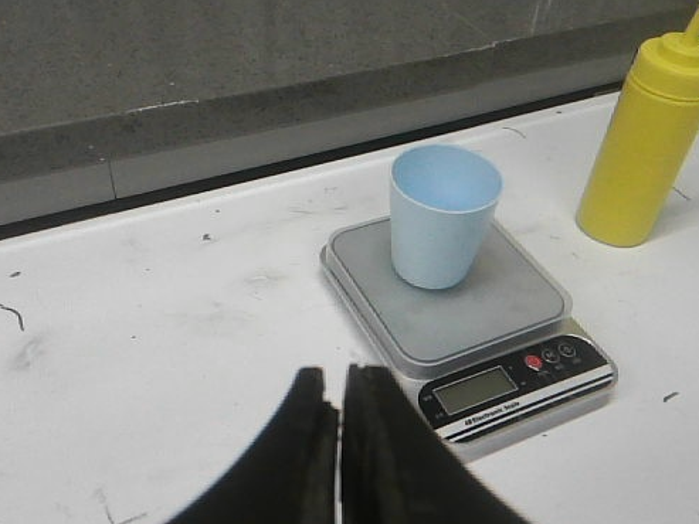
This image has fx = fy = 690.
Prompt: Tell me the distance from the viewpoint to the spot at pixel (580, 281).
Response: 57.1 centimeters

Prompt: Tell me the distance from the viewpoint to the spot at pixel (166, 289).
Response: 53.6 centimeters

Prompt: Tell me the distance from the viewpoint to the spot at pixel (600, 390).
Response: 46.6 centimeters

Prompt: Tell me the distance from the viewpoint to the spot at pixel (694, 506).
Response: 42.7 centimeters

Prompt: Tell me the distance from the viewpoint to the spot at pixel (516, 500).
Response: 42.2 centimeters

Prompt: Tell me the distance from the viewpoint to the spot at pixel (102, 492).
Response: 41.1 centimeters

